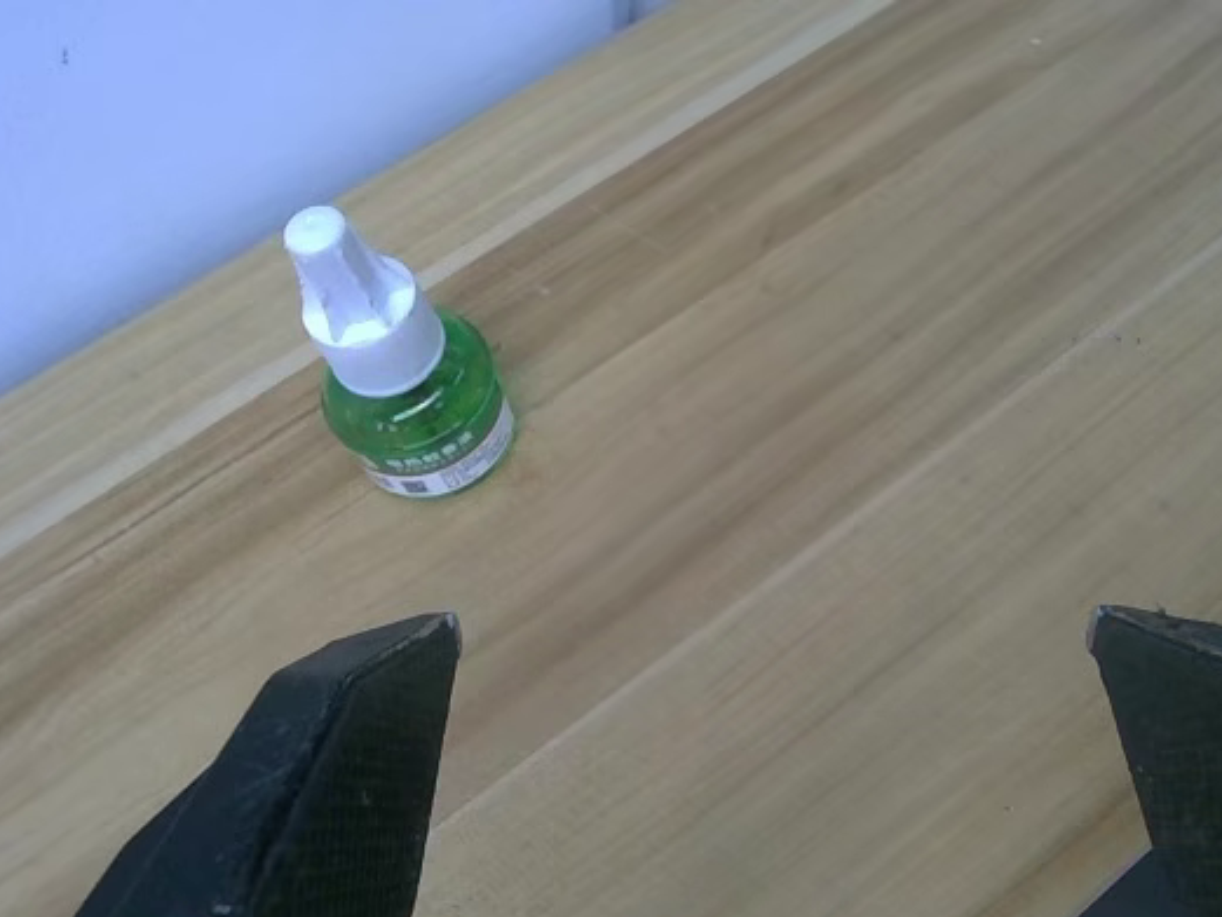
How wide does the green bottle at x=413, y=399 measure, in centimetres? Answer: 3.6 cm
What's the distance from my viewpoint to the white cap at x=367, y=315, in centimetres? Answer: 20.0 cm
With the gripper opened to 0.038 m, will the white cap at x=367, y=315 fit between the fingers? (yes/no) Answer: Yes
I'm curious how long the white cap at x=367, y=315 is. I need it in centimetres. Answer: 4.3 cm
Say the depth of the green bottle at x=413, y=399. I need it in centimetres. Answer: 21.3 cm
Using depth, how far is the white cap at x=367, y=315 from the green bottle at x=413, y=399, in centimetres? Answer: 2.2 cm
